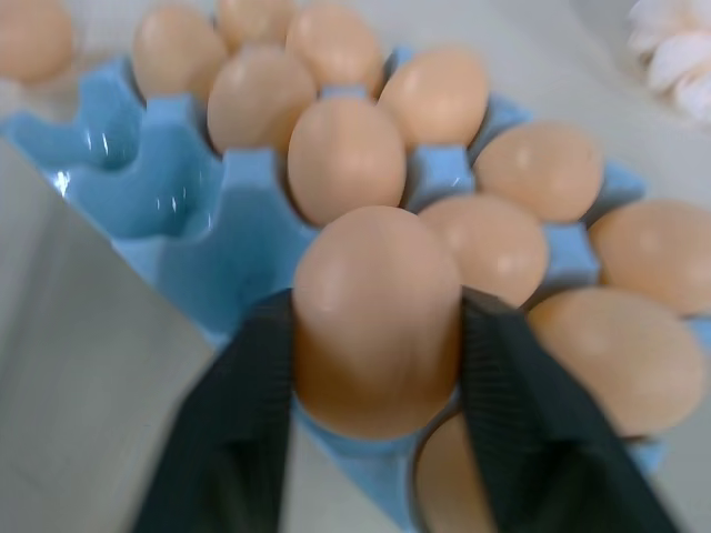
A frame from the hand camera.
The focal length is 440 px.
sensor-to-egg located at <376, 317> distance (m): 0.08
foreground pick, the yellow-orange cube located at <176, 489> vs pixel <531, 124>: Yellow-orange cube not visible.
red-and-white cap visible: No.
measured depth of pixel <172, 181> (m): 0.18
